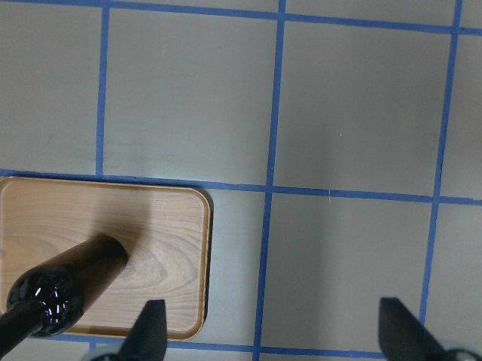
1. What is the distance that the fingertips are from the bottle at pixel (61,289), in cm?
The bottle at pixel (61,289) is located 26.9 centimeters from the end effector's fingertips.
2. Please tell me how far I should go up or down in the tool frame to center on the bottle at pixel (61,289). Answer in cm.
In the tool frame, the vertical correction needed to align with the bottle at pixel (61,289) is 6.7 centimeters down.
